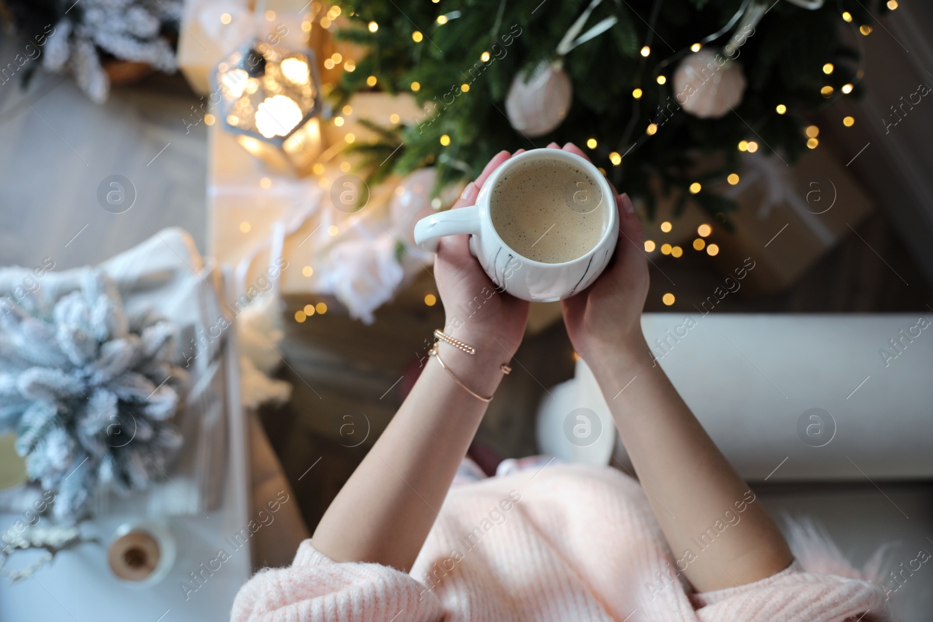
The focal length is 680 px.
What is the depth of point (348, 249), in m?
0.743
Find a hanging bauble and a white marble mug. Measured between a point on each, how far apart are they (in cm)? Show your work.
Hanging bauble: at (539, 99), depth ≈ 54.3 cm
White marble mug: at (508, 257), depth ≈ 39.2 cm
Gap across the image ≈ 14.2 cm
Depth gap = 54.3 - 39.2 = 15.1 cm
Straight-line distance = sqrt(gap across the image^2 + depth gap^2) = sqrt(14.2^2 + 15.1^2) = 20.7 cm
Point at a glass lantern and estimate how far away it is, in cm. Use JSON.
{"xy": [272, 104], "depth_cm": 69.0}
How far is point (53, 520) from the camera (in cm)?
57.7
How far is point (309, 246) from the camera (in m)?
0.772
